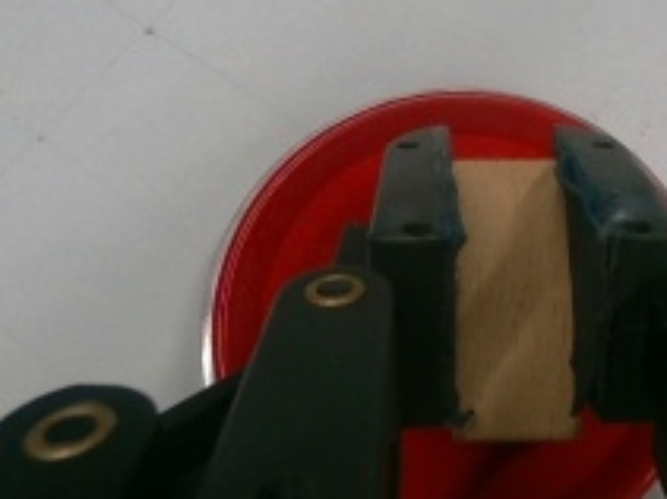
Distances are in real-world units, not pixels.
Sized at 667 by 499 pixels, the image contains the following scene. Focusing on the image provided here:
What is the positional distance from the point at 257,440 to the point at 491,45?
10.2cm

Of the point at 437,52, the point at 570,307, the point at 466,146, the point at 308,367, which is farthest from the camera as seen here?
the point at 437,52

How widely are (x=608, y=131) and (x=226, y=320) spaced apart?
7.8 centimetres

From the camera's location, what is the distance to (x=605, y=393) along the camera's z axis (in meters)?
0.082

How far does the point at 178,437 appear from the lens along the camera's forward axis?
73mm

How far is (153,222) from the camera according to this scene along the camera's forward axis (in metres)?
0.134

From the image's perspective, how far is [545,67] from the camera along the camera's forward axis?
131 mm

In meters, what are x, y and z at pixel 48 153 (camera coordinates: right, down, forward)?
(-0.053, -0.019, 0.143)

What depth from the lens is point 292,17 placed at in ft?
0.473

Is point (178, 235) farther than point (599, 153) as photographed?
Yes

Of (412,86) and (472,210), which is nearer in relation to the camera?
(472,210)

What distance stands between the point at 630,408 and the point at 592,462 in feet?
0.050

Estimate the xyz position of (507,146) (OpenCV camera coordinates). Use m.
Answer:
(0.030, -0.018, 0.113)

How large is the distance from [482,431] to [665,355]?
0.091 feet

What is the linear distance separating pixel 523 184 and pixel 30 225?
0.303 ft

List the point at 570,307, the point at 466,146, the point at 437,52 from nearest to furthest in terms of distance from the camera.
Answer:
the point at 570,307 < the point at 466,146 < the point at 437,52

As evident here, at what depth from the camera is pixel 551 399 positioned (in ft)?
0.292

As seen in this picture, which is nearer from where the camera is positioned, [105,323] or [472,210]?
[472,210]

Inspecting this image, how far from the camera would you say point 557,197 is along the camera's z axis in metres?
0.094

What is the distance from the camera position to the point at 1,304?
13.4 centimetres

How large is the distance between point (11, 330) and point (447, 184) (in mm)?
84

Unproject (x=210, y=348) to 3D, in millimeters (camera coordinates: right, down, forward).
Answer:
(-18, 15, 109)

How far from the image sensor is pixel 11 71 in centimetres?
15.1
